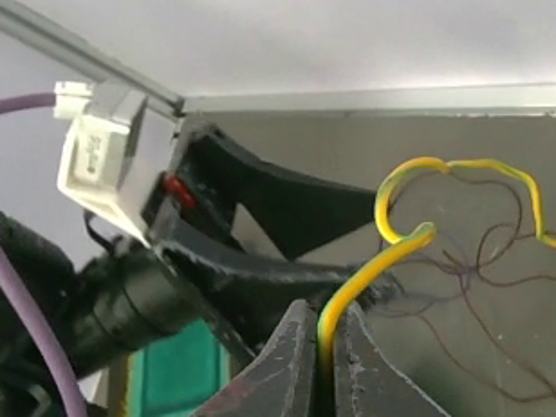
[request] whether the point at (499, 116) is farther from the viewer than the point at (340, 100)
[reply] No
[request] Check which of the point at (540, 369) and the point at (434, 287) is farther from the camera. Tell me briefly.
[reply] Farther: the point at (434, 287)
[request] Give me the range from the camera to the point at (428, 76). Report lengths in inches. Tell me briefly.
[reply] Around 26.9 inches.
